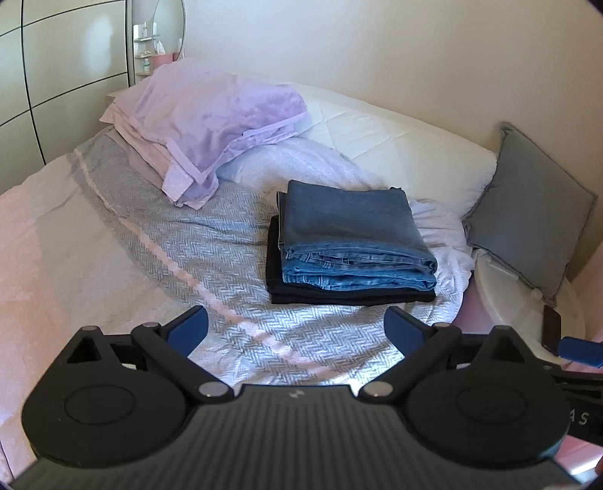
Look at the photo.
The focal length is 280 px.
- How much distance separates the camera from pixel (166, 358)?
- Approximately 7.2 centimeters.
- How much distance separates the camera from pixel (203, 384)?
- Approximately 6.3 centimeters.
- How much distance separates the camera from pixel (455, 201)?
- Approximately 77.5 centimeters.
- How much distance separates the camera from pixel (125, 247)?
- Approximately 63.1 centimeters.
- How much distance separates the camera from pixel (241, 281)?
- Approximately 59.5 centimeters.
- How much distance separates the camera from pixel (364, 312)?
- Approximately 55.0 centimeters.
